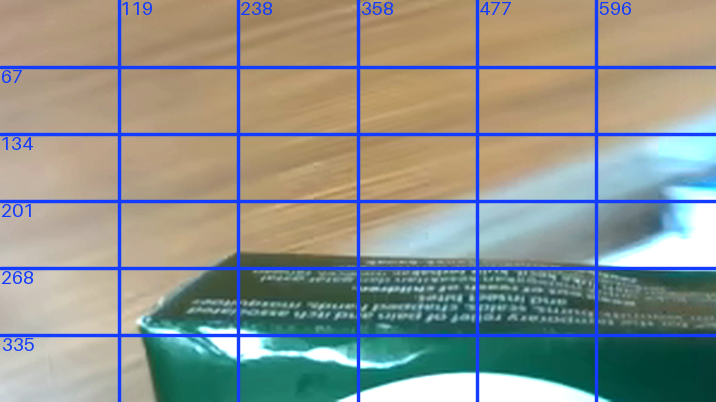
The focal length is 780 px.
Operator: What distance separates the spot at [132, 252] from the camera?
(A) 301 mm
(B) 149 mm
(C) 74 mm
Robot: (A)
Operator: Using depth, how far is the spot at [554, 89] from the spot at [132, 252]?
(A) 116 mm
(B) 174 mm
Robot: (B)
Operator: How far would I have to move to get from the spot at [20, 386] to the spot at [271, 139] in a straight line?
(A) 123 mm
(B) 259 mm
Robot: (A)
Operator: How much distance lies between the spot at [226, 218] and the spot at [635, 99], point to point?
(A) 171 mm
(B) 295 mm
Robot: (A)
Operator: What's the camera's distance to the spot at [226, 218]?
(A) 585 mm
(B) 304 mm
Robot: (B)
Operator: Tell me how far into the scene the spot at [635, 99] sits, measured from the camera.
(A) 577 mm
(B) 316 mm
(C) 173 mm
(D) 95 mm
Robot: (B)
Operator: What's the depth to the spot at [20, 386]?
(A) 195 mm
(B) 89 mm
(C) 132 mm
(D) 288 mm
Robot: (D)
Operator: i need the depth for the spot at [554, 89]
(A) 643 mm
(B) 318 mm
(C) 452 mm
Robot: (B)
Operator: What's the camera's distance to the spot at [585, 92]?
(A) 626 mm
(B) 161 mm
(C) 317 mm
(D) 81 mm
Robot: (C)
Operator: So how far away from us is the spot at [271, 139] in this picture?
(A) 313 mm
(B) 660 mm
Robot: (A)
